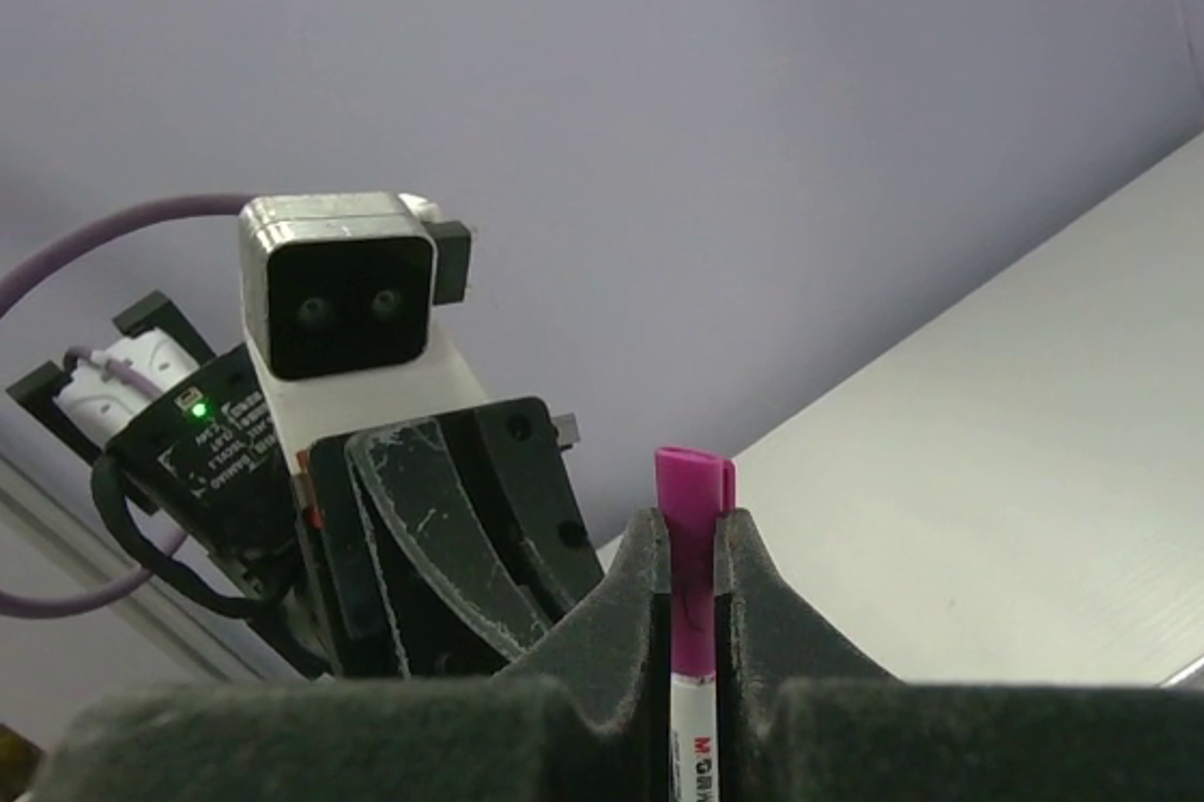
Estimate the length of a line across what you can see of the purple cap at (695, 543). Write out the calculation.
Actual size ~ 3.5 cm
Edges: (695, 452), (695, 674)
Size in the image = 674 - 452 = 222 px
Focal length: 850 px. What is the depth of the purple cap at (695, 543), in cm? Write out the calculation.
Distance from the camera = focal length * actual size / size in the image = 850 * 3.5 / 222 = 13.4 cm
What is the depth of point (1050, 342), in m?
0.647
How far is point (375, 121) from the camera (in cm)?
61.6
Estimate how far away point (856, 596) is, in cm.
54.6
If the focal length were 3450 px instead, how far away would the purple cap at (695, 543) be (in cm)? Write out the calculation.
Distance from the camera = focal length * actual size / size in the image = 3450 * 3.5 / 222 = 54.4 cm
